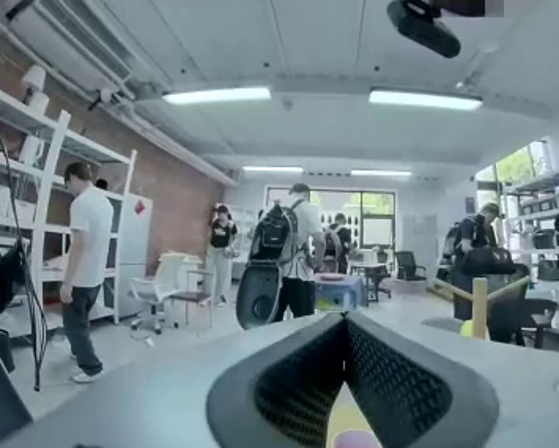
How far is it from the surface at (218,57) over to the surface at (337,54) (meters)? Round it.

1.3 m

How far back from the lens is the surface at (337,54) (meters)? Round it.

2.0 m

For this image, determine the depth of the surface at (252,71). [meters] Round it.

2.5 m

Where along the depth axis is the surface at (218,57), counting from the camera (meters)? Round it.

2.3 m

Which is the far one, the surface at (542,273) or the surface at (410,122)?

the surface at (410,122)

Say the depth of the surface at (531,289). [meters] Round it.

1.5 m

What is the distance between the camera and the surface at (545,119) (meters)? Round it.

1.7 m

